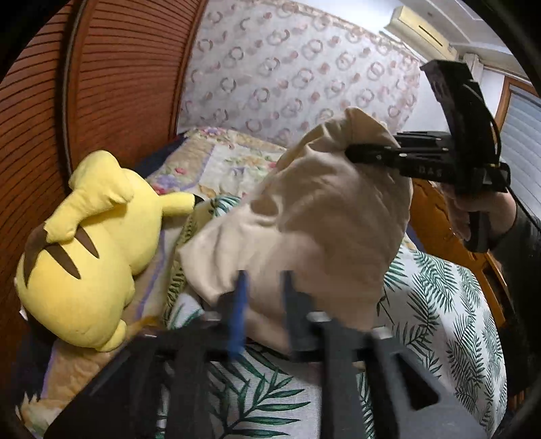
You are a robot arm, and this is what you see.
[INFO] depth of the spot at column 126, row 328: 29.3 centimeters
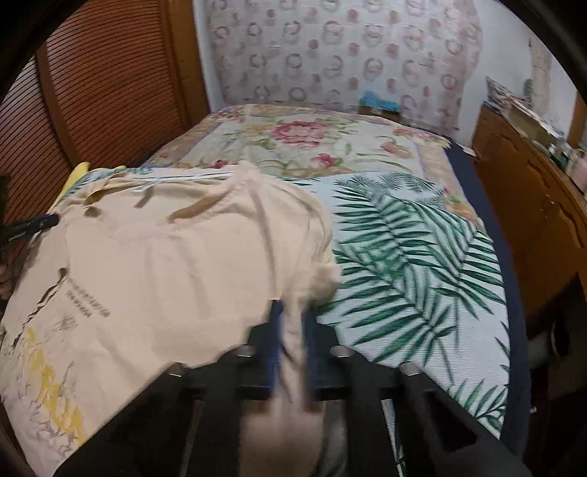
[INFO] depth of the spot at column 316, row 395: 6.6 centimeters
